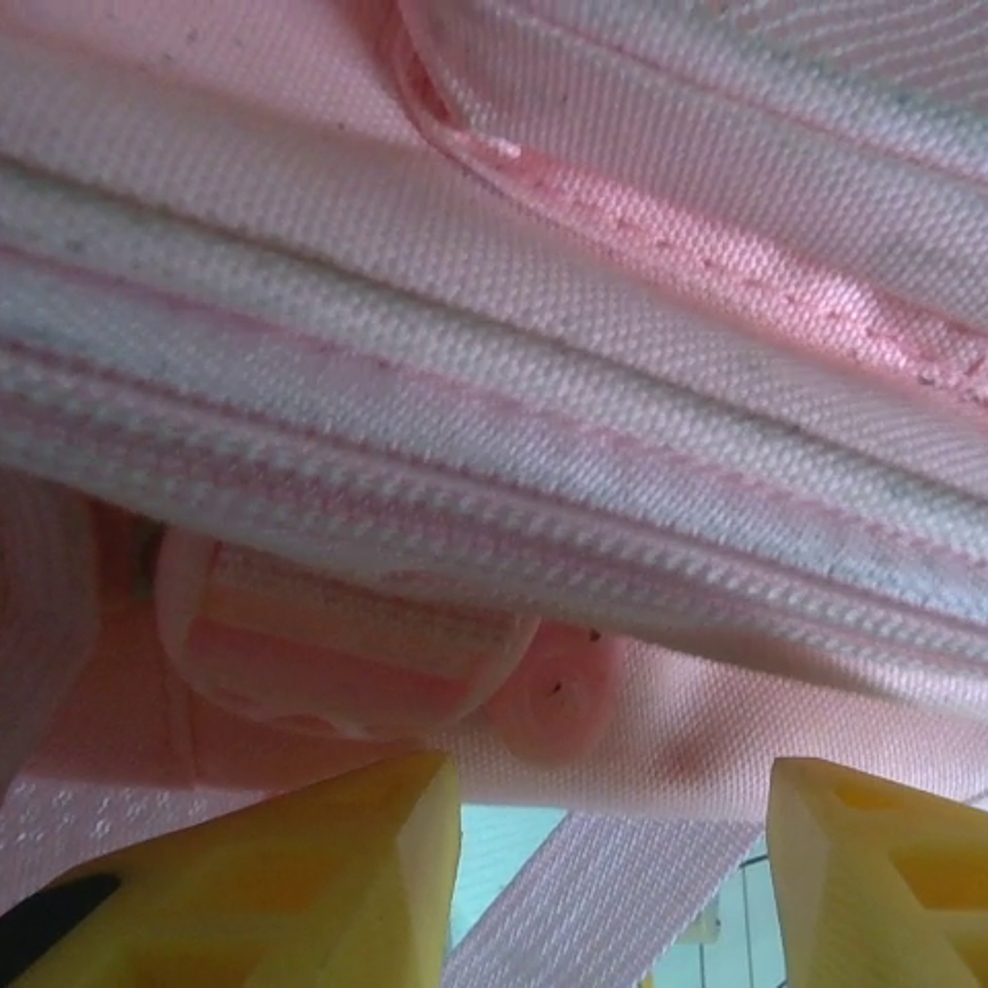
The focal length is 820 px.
Question: To get the pink strap at pixel (606, 898) over to the pink plastic buckle at pixel (328, 647), would it have to go right or left in the image?
Answer: left

Question: Looking at the picture, is the pink plastic buckle at pixel (328, 647) down or up from the pink strap at pixel (606, 898)? Just say which.
Answer: up

Question: Is the pink strap at pixel (606, 898) farther from the camera than the pink plastic buckle at pixel (328, 647)? Answer farther if so, closer if not.
Answer: farther

